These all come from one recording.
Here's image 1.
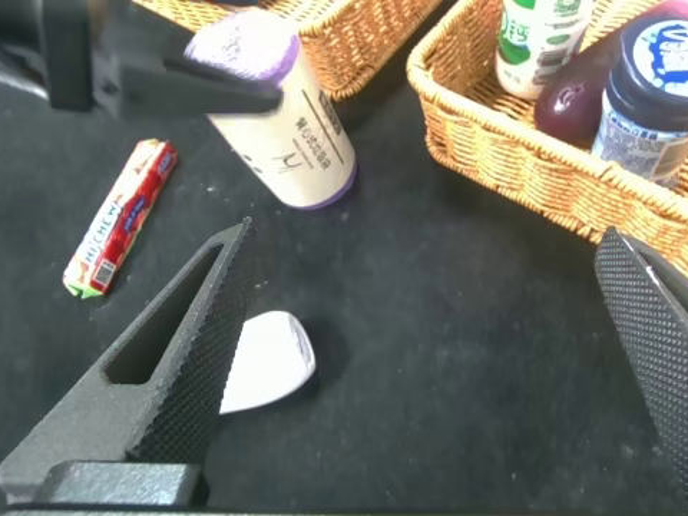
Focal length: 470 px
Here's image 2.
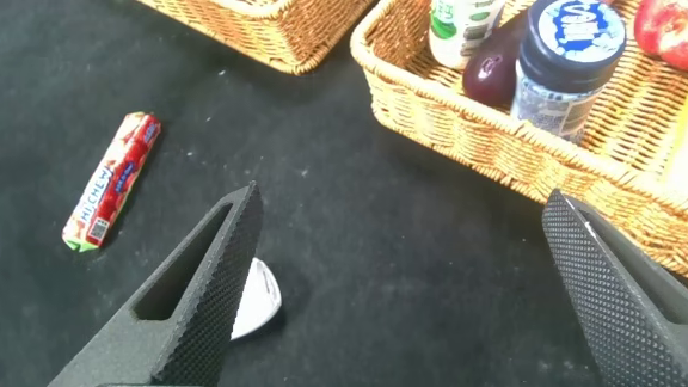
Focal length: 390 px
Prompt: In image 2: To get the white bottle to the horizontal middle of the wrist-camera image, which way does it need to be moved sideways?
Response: Left.

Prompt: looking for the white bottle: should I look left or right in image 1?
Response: Right.

